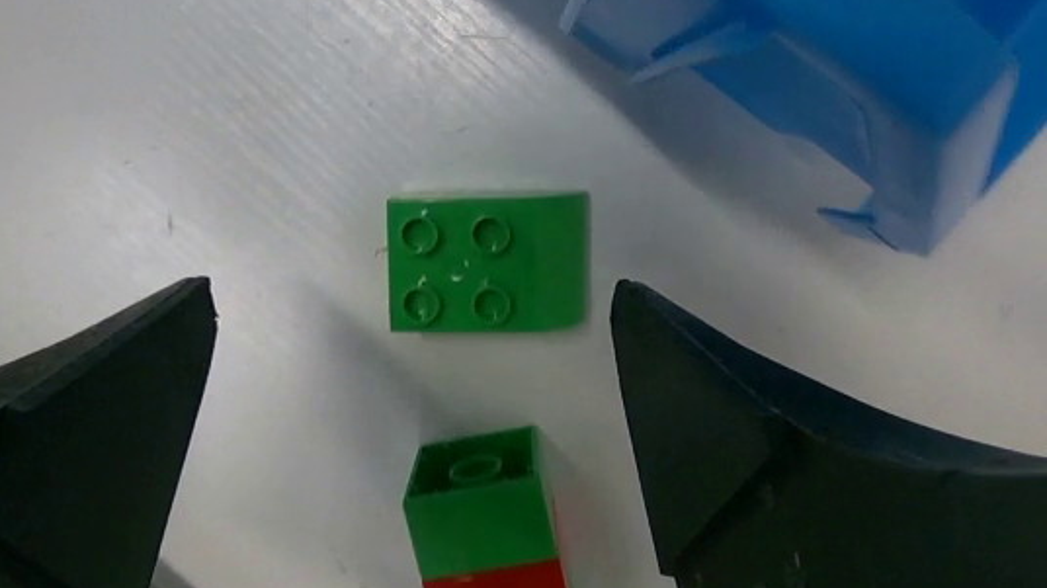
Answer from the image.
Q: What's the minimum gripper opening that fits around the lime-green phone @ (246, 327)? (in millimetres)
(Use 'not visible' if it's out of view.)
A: not visible
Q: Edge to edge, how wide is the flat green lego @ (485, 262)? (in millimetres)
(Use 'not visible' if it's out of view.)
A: ~31 mm.
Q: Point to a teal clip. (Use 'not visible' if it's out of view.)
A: not visible
